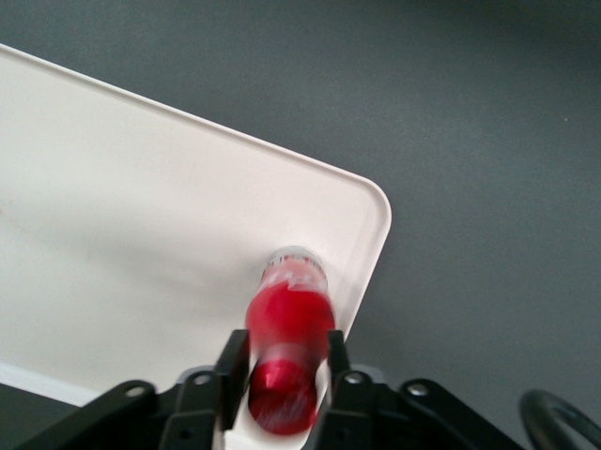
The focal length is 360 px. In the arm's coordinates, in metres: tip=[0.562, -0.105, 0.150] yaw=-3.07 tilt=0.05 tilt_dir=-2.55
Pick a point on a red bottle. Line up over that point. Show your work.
Red bottle: at (289, 334)
Where the gripper would land: (282, 349)
Gap right in the picture ≈ 0.003 m
Gap up in the picture ≈ 0.008 m
Picture right, in the arm's axes = (cos(yaw), sin(yaw)) = (cos(-3.07), sin(-3.07)) = (-0.997, -0.072)
Picture up, in the arm's axes = (-sin(yaw), cos(yaw)) = (0.072, -0.997)
Move = gap right * picture right + gap up * picture up = 0.003 * (-0.997, -0.072) + 0.008 * (0.072, -0.997) = (-0.002, -0.008) m
Goal = tip + move = (0.562, -0.105) + (-0.002, -0.008) = (0.560, -0.113) m
Length of the move = sqrt((-0.002)^2 + (-0.008)^2) = 0.008 m
Lined up before moving (within 0.02 m)? 0.008 < 0.02, so yes
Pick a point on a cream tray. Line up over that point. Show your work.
Cream tray: at (141, 207)
Where the gripper would land: (282, 349)
Gap right in the picture ≈ -0.118 m
Gap up in the picture ≈ 0.056 m
Picture right, in the arm's axes = (cos(yaw), sin(yaw)) = (cos(-3.07), sin(-3.07)) = (-0.997, -0.072)
Picture up, in the arm's axes = (-sin(yaw), cos(yaw)) = (0.072, -0.997)
Move = gap right * picture right + gap up * picture up = -0.118 * (-0.997, -0.072) + 0.056 * (0.072, -0.997) = (0.122, -0.047) m
Goal = tip + move = (0.562, -0.105) + (0.122, -0.047) = (0.684, -0.152) m
Length of the move = sqrt(0.122^2 + (-0.047)^2) = 0.131 m
Lined up before moving (within 0.02 m)? 0.131 >= 0.02, so no
